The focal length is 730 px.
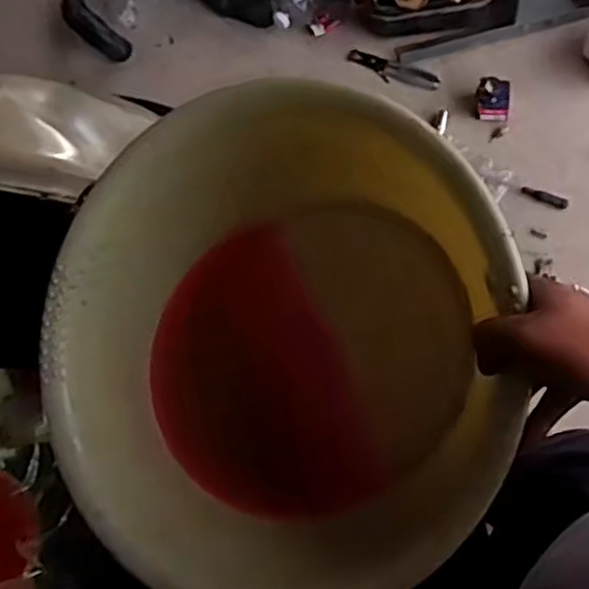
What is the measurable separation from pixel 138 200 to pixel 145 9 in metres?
1.237

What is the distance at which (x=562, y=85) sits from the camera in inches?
59.32

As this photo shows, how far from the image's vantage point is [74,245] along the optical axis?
1.923ft

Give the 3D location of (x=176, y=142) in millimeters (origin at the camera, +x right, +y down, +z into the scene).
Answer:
(-91, -121, 589)

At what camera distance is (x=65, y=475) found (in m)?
0.574

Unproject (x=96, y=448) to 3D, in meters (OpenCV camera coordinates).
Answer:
(-0.148, 0.116, 0.587)

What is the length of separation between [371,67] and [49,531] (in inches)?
48.99

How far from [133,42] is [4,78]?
36.91 inches

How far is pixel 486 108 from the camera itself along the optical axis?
1505mm

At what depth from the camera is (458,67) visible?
155.7 centimetres

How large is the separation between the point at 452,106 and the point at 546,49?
0.242 meters

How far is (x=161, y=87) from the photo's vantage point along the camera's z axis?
5.554 feet

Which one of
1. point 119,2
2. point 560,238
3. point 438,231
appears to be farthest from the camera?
point 119,2

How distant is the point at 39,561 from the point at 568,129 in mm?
1290

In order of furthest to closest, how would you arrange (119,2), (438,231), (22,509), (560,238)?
(119,2)
(560,238)
(22,509)
(438,231)

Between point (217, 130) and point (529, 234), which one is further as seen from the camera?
point (529, 234)

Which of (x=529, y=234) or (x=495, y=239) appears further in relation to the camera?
(x=529, y=234)

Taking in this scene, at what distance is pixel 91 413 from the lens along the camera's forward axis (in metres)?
0.593

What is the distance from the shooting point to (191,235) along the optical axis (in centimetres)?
61.6

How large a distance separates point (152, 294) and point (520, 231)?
1.043m

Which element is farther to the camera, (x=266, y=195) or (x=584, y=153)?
(x=584, y=153)

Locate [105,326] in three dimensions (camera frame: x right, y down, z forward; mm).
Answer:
(-146, 24, 599)

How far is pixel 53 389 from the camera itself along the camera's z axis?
583mm
